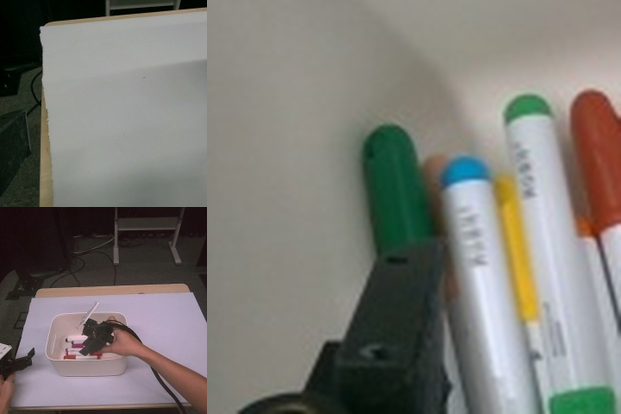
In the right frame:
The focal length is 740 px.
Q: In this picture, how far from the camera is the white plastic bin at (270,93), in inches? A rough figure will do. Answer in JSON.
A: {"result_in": 6}
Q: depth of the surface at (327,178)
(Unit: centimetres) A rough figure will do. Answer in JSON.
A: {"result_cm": 17}
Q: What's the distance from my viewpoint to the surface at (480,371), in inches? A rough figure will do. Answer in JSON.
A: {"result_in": 8}
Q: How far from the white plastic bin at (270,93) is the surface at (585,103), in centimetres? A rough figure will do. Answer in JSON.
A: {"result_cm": 11}
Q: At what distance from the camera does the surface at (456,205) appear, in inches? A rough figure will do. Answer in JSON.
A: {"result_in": 8}
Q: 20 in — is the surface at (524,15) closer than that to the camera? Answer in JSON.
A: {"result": true}
